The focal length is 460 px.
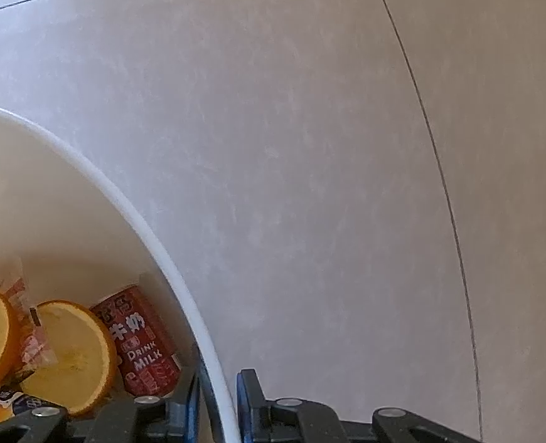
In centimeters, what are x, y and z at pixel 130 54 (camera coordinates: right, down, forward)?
(-12.5, -15.4, 39.6)

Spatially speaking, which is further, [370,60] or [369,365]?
[370,60]

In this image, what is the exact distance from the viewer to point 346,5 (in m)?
0.436

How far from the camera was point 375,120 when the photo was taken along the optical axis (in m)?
0.401

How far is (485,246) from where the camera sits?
15.06 inches

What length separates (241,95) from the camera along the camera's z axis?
39.4 cm

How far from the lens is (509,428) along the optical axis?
34.4 centimetres

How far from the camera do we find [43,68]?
1.260 feet

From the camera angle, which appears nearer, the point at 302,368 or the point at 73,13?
the point at 302,368

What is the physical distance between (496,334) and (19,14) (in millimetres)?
542

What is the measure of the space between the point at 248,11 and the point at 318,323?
29.4cm

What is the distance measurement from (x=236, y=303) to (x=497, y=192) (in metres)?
0.255

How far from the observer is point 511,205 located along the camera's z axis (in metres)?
0.397

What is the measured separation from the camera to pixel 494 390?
0.351 m

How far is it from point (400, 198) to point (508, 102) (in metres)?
0.176

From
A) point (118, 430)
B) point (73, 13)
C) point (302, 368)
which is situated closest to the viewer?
point (118, 430)

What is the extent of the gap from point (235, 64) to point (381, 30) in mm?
152

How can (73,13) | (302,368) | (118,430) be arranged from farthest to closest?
(73,13)
(302,368)
(118,430)

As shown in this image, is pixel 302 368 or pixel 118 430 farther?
pixel 302 368

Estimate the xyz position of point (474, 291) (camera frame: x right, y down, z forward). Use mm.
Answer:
(172, 55, 371)

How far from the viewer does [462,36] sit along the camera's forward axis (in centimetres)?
44.4

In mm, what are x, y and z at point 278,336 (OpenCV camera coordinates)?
(5, 85, 343)

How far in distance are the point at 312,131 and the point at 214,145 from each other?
82mm
